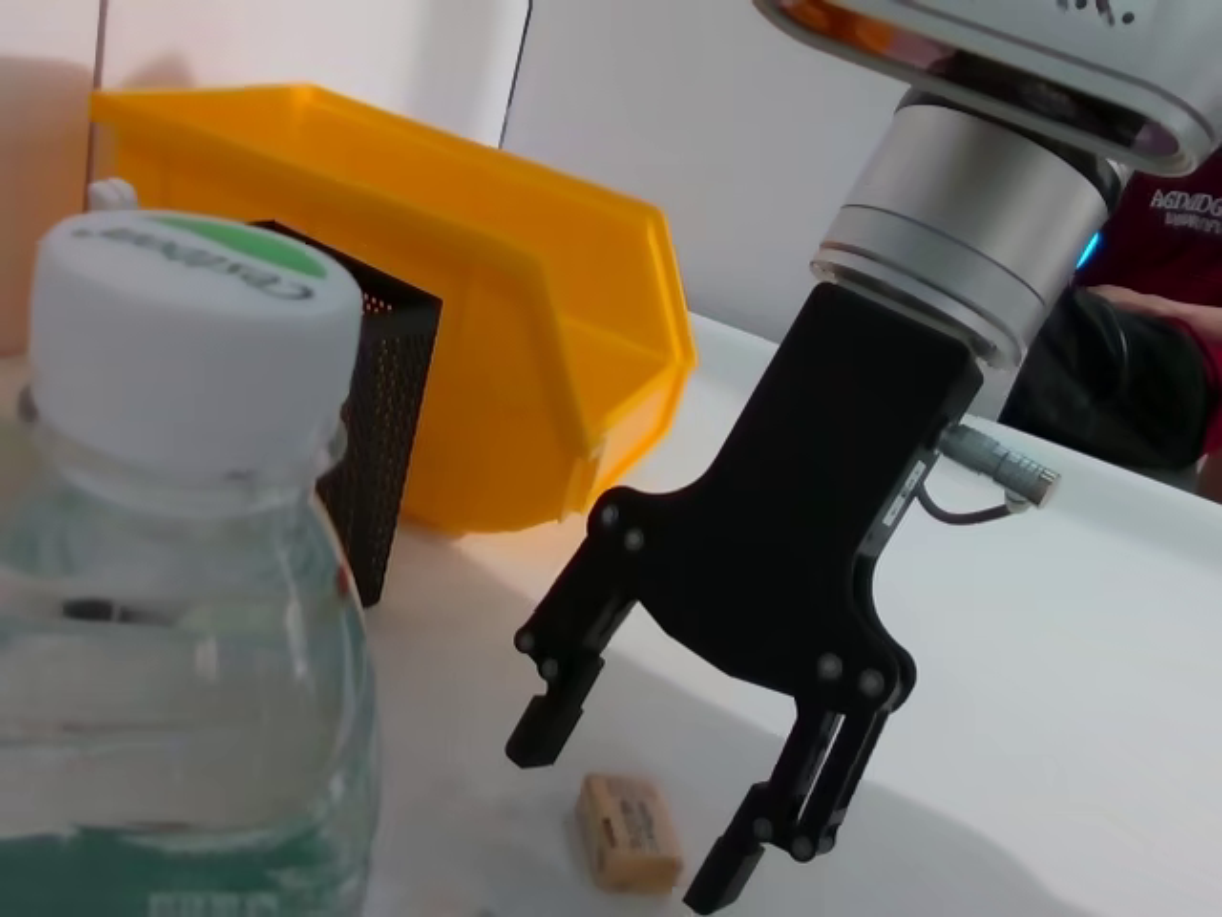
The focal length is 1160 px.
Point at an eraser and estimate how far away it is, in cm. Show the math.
Pixel: (625, 822)
Opposite edges: (584, 846), (671, 822)
Size in the image = √((671 - 584)² + (846 - 822)²) = 90 px
Physical size ≈ 2.4 cm
Depth = focal length × physical size / size in the image = 1160 × 2.4 / 90 = 30.9 cm
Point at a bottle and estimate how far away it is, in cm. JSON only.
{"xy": [159, 581], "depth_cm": 12.4}
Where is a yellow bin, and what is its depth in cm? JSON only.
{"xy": [566, 354], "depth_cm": 39.4}
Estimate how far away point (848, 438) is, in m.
0.25
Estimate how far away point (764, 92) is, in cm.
78.9
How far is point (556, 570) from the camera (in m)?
0.45
